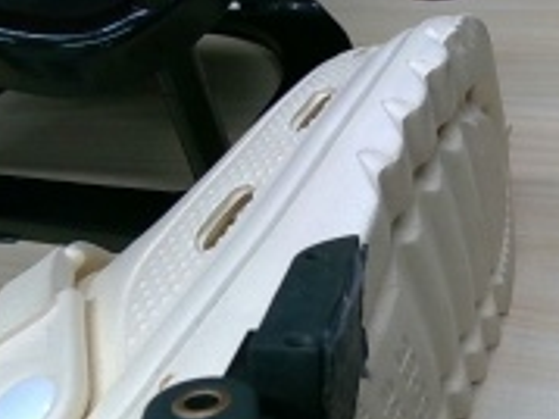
Between the spot at pixel (416, 414) and the spot at pixel (160, 348), which is further from where the shot was taken?
Answer: The spot at pixel (416, 414)
what is distance of the spot at pixel (85, 333) to the camera
Answer: About 14.1 centimeters
What's the camera's distance to the spot at pixel (163, 376)?
Answer: About 9.8 centimeters
Could you check if the spot at pixel (482, 214) is closer to the camera than 10 centimeters?
Answer: No
When you look at this picture and think about how far things are from the camera, which would you say is nearer, the spot at pixel (185, 261) or the spot at pixel (235, 85)?
Answer: The spot at pixel (185, 261)
distance the spot at pixel (235, 85) and the spot at pixel (416, 414)
Answer: About 27.2 centimeters
